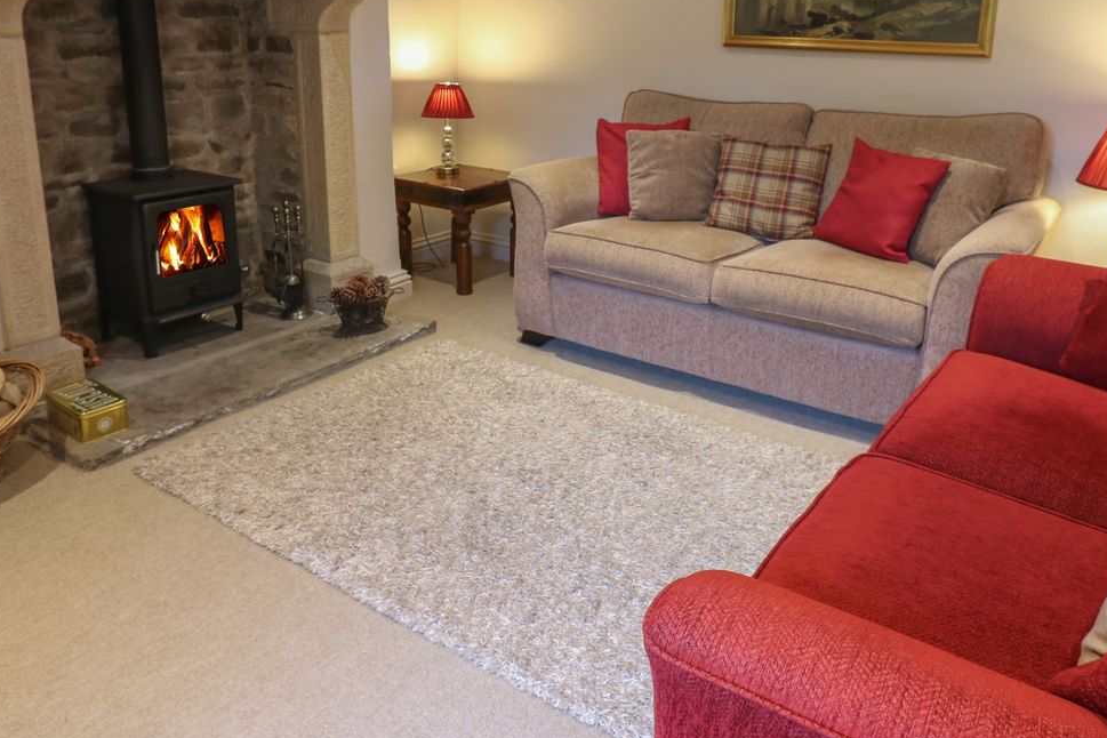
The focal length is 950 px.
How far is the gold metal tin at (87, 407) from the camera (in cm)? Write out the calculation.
Edges: (47, 411), (127, 411)
True size ≈ 25.1 cm
Size in pixels = 127 − 47 = 80 px
Distance = focal length × true size ÷ size in pixels = 950 × 25.1 ÷ 80 = 298.1 cm
